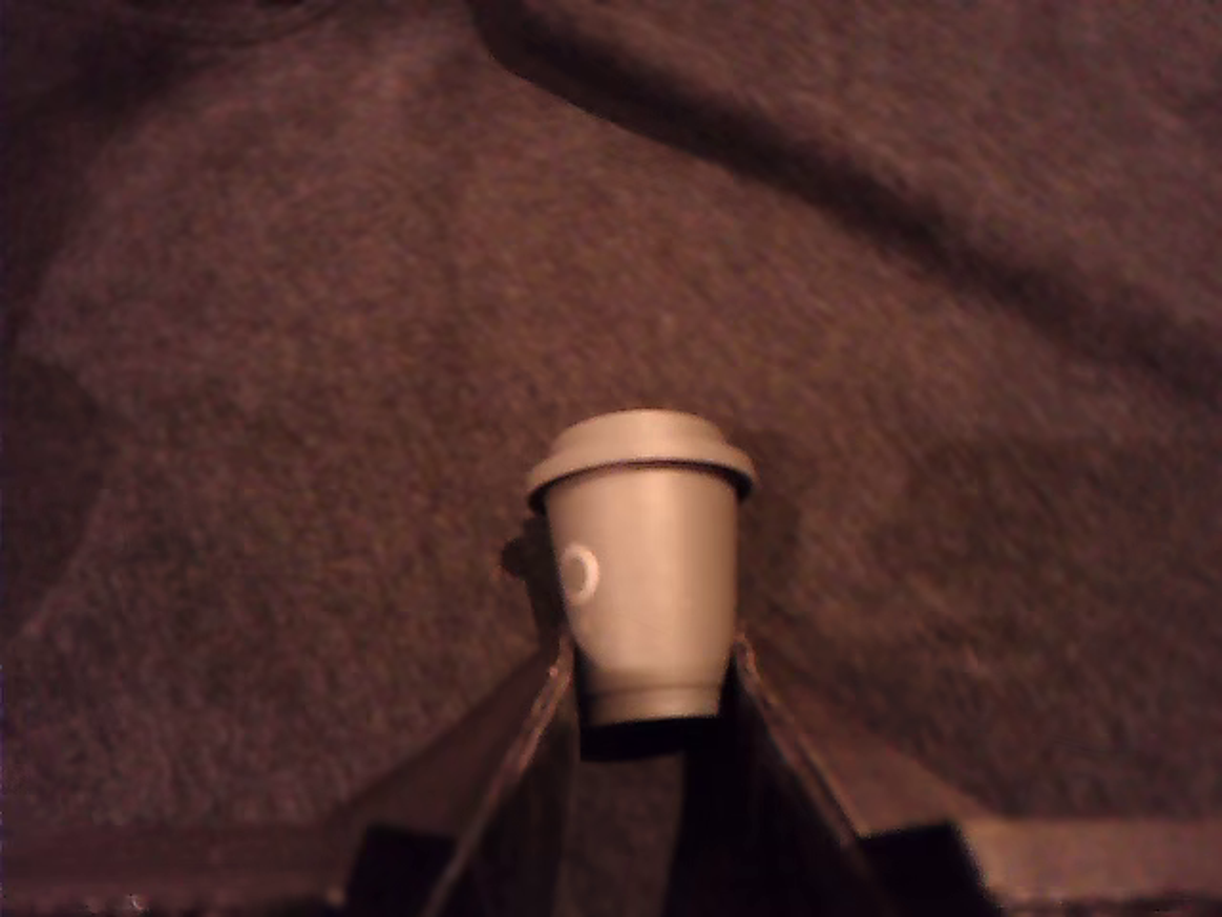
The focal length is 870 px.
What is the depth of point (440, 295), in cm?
17.4
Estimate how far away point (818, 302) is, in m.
0.177
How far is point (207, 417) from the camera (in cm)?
15.7
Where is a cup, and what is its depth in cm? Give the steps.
Pixel: (638, 491)
Opposite edges: (635, 412), (662, 716)
Span in the image = √((662 − 635)² + (716 − 412)²) = 305 px
Physical span ≈ 4.2 cm
Distance = focal length × physical span / span in the image = 870 × 4.2 / 305 = 12.0 cm
